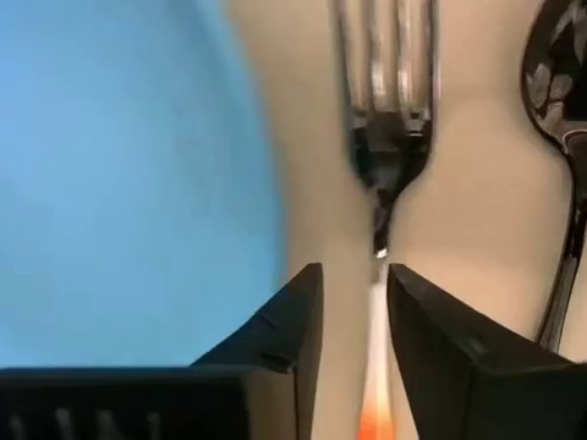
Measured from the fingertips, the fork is 5.5 cm away.
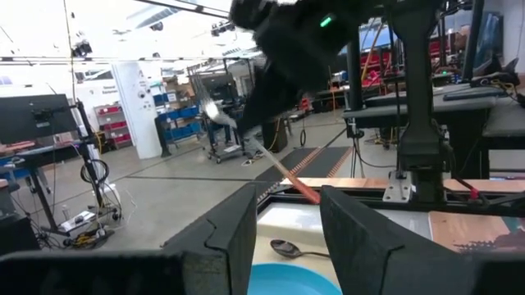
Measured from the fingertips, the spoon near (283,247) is 39.2 cm away.
